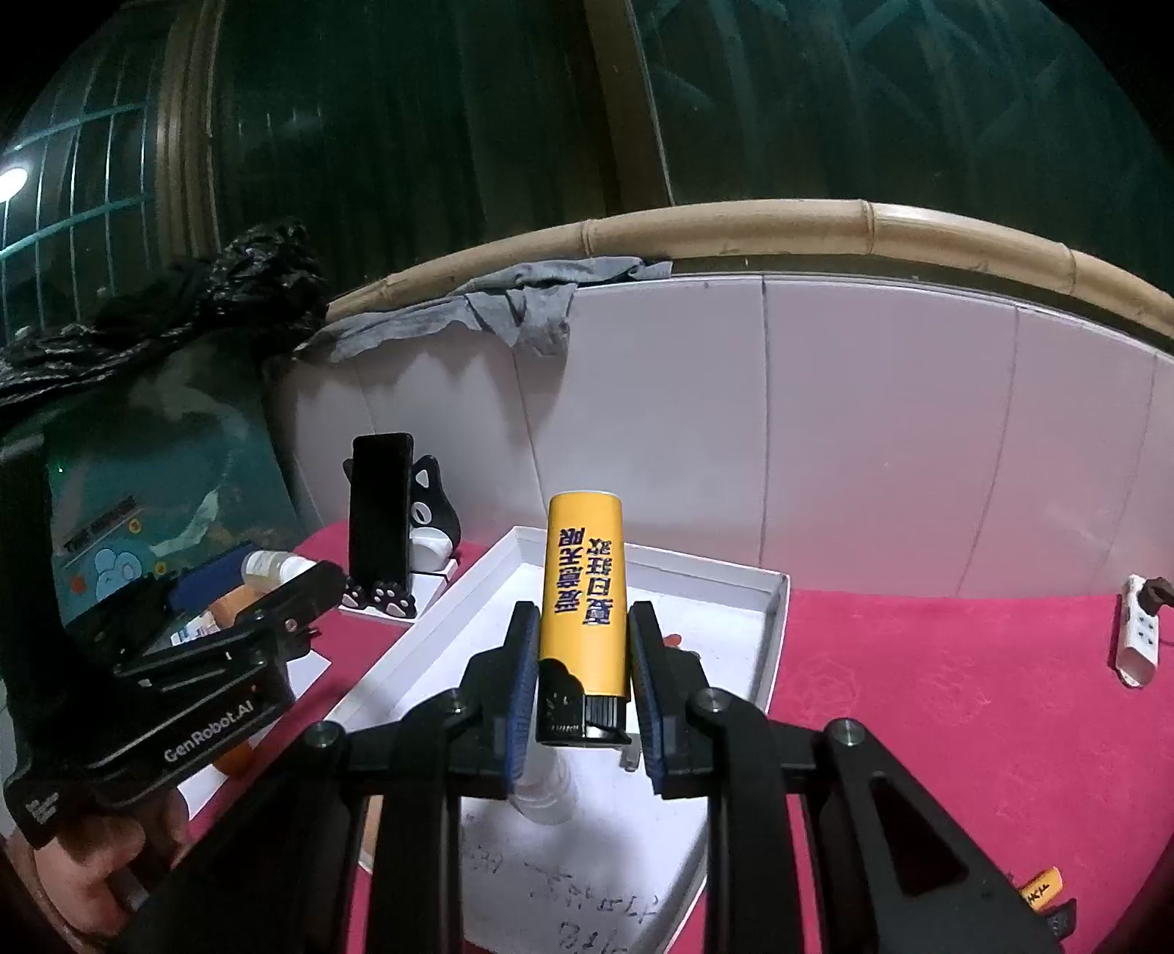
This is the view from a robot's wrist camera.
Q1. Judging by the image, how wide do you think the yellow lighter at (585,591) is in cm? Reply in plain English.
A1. The breadth of the yellow lighter at (585,591) is about 2.3 cm.

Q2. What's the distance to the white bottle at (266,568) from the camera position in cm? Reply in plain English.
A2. Judging by eye, the white bottle at (266,568) is 16.2 cm from the camera.

